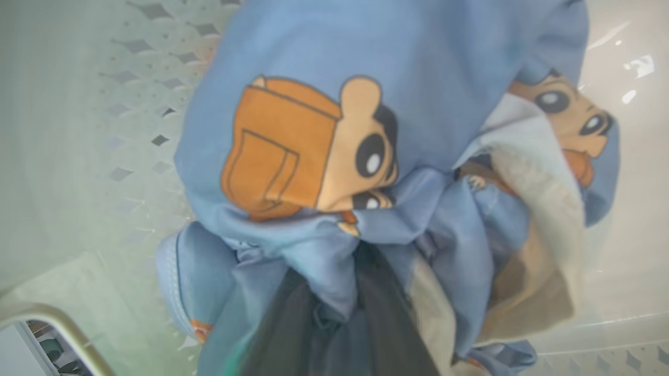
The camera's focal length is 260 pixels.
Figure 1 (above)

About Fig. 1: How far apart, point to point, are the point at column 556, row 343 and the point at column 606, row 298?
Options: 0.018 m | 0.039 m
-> 0.039 m
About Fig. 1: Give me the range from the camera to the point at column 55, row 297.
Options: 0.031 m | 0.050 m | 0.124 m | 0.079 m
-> 0.124 m
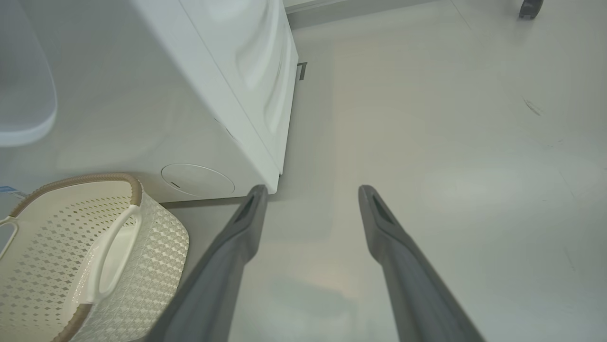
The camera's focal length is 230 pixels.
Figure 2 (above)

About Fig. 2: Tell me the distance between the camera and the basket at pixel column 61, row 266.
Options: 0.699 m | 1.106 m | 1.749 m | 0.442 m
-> 0.442 m
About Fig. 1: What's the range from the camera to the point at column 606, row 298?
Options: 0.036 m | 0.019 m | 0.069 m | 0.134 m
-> 0.134 m
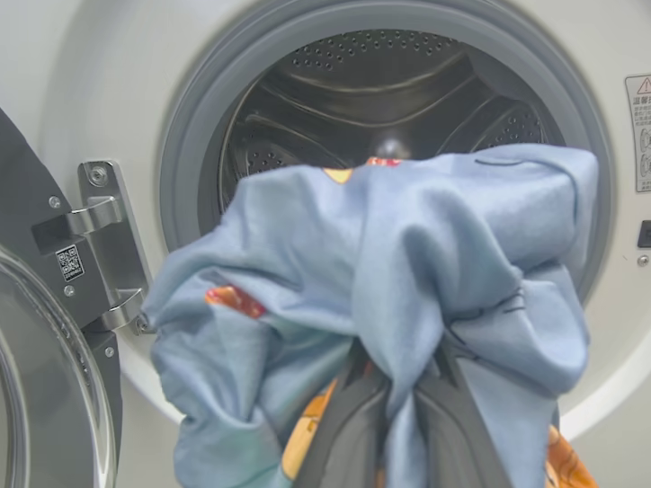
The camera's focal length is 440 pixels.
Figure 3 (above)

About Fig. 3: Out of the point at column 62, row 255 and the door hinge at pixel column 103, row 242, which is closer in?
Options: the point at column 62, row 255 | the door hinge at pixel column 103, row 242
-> the point at column 62, row 255
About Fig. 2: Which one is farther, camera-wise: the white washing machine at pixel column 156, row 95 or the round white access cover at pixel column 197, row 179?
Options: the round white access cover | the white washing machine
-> the round white access cover
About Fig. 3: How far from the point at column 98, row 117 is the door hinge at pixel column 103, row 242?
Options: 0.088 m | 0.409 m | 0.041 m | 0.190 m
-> 0.088 m
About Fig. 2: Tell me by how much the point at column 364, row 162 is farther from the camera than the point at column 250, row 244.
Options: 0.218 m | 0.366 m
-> 0.366 m
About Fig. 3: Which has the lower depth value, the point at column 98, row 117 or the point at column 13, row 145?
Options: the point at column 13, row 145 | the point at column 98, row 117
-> the point at column 13, row 145
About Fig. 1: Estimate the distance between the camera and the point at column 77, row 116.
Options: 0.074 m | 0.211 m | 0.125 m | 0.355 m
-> 0.125 m
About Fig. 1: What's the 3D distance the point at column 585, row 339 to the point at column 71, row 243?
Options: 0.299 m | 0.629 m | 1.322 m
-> 0.299 m
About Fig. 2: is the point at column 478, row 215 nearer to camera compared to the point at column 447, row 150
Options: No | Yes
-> Yes
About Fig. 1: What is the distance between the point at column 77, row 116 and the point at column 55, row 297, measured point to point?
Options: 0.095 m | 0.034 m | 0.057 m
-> 0.095 m
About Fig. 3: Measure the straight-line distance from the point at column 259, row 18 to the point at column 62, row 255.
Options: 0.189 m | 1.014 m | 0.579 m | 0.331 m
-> 0.189 m
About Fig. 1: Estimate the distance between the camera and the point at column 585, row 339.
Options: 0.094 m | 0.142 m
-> 0.142 m
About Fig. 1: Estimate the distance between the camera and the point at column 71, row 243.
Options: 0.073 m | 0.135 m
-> 0.135 m
